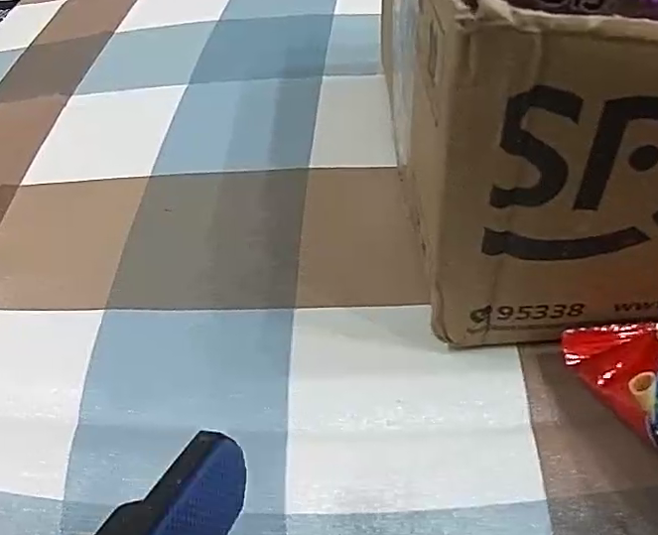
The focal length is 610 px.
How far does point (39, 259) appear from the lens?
247 mm

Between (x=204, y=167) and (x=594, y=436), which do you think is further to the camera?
(x=204, y=167)

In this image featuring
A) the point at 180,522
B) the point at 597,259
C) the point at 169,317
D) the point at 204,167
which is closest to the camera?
the point at 180,522

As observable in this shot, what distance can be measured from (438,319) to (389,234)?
0.06 m

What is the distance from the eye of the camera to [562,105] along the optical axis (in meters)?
0.12

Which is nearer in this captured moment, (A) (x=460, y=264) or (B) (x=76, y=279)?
(A) (x=460, y=264)

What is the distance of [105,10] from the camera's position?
0.40 m

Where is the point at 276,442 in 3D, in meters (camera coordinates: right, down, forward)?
(-0.018, 0.054, 0.187)

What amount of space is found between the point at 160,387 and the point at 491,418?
0.11m

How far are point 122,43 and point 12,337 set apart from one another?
0.22m

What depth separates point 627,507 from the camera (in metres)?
0.16

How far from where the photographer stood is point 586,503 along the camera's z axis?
16.1cm

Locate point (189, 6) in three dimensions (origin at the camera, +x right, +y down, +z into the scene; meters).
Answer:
(-0.105, -0.175, 0.389)

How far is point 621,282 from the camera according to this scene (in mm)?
166

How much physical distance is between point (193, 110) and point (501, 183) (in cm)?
21.0

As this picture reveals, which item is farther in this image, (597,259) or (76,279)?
(76,279)

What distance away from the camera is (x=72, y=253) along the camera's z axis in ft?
0.81

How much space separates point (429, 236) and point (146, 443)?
0.371 ft

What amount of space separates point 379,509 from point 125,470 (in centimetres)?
8.3

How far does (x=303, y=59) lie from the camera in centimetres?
33.0

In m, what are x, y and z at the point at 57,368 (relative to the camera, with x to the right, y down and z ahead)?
(-0.104, 0.036, 0.211)

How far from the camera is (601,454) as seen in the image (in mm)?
170

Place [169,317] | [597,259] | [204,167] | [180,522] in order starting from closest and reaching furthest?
[180,522], [597,259], [169,317], [204,167]
